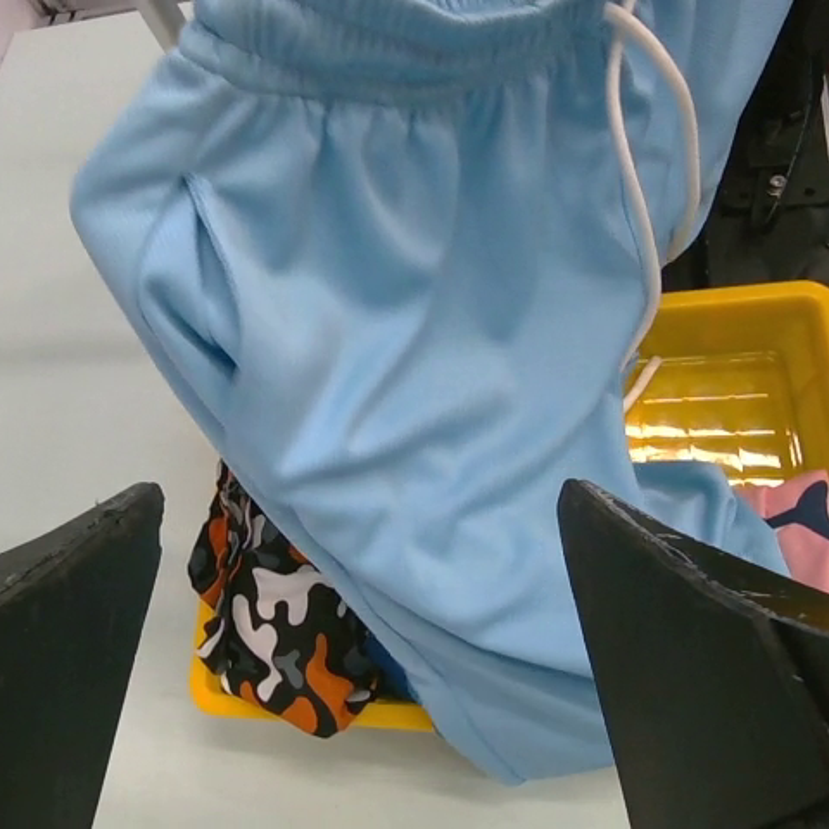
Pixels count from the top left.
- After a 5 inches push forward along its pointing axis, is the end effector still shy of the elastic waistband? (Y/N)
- Y
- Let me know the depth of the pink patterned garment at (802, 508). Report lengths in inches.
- 13.0 inches
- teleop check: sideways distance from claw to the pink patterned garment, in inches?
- Right: 8.5 inches
